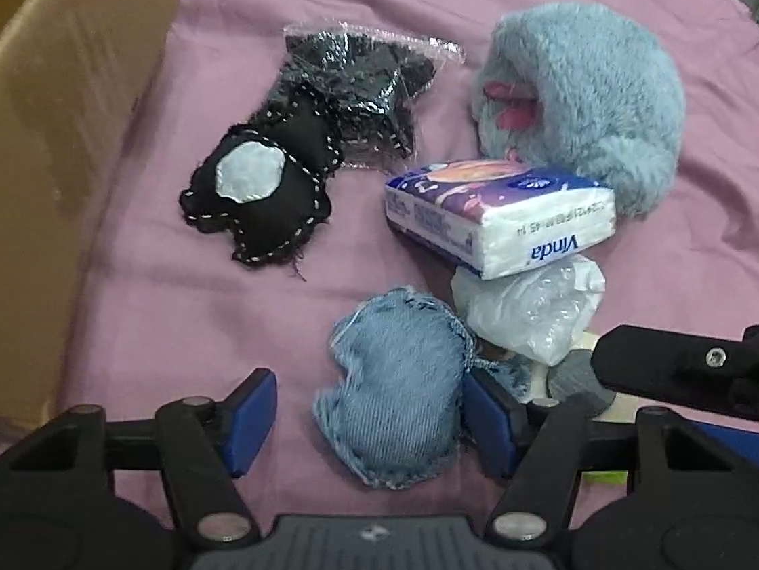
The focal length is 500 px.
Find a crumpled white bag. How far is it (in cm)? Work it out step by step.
Pixel: (534, 309)
Endpoints: (526, 272), (537, 362)
Size in pixels = √((537 − 526)² + (362 − 272)²) = 91 px
Actual size ≈ 2.6 cm
Depth = focal length × actual size / size in pixels = 500 × 2.6 / 91 = 14.3 cm
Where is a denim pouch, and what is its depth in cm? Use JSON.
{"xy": [398, 397], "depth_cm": 14.1}
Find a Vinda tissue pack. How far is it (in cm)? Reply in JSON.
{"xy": [500, 220], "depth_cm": 12.7}
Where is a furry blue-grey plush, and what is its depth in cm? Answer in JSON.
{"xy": [588, 98], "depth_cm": 15.4}
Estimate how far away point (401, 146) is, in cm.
19.1
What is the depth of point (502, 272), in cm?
13.1
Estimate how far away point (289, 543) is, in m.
0.056
